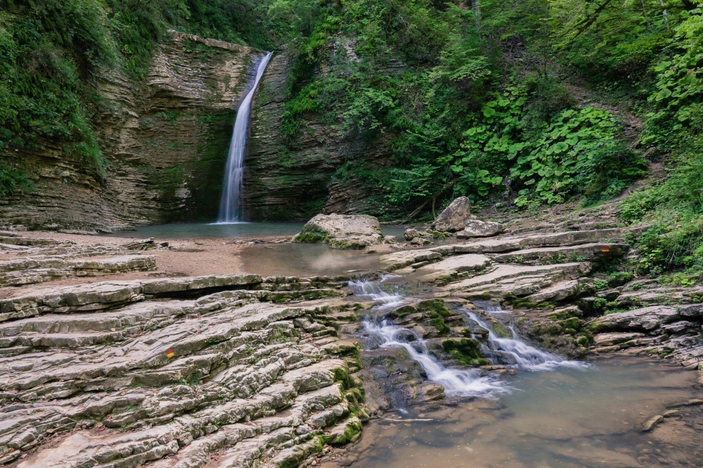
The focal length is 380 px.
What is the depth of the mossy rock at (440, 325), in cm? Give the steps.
Opposite edges: (431, 318), (447, 333)
True span ≈ 32.8 cm
Span in pixels = √((447 − 431)² + (333 − 318)²) = 22 px
Distance from the camera = focal length × true span / span in pixels = 380 × 32.8 / 22 = 566.5 cm
